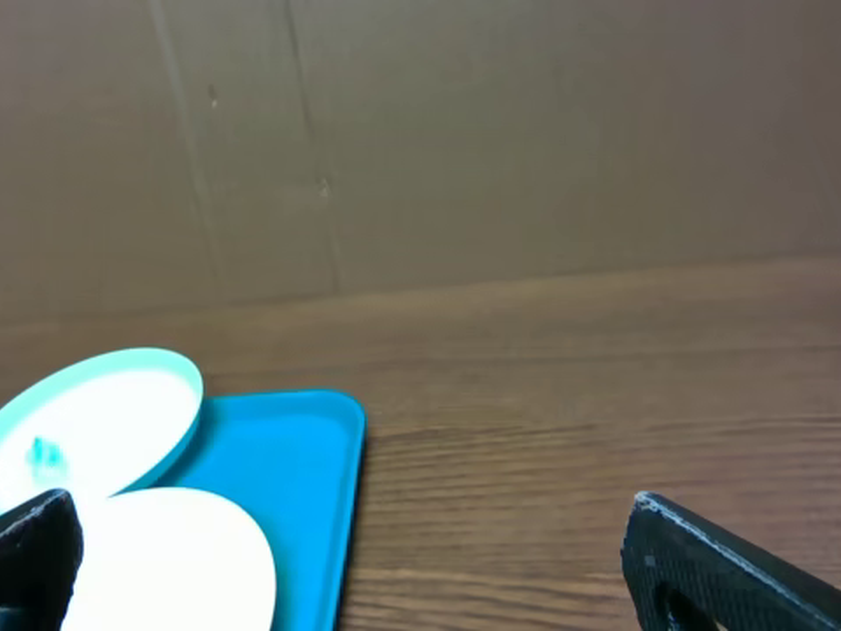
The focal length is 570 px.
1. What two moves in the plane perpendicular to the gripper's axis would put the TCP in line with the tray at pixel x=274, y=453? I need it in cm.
left: 5.5 centimeters, down: 19.0 centimeters
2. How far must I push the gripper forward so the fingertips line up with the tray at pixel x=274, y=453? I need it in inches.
10.2 inches
